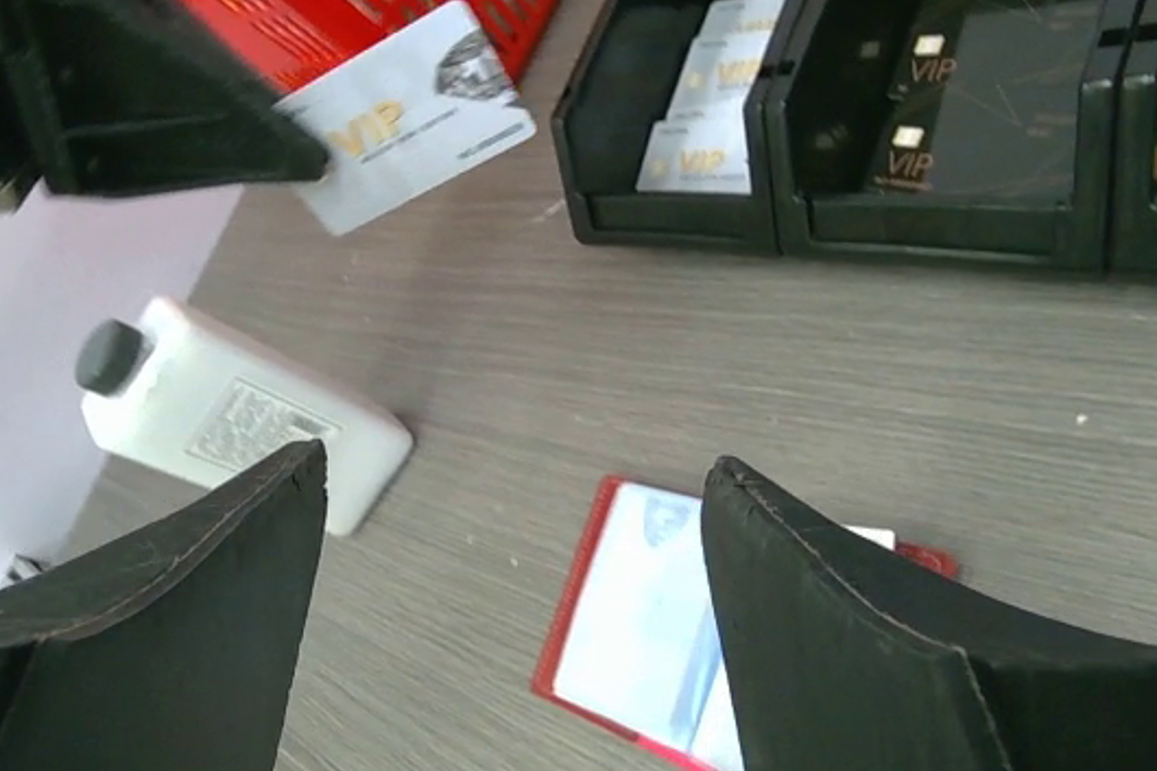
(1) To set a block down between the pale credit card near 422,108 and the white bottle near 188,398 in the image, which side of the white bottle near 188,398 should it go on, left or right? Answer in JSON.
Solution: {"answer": "right"}
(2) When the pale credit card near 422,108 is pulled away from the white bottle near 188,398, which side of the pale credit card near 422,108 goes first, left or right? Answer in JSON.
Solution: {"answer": "right"}
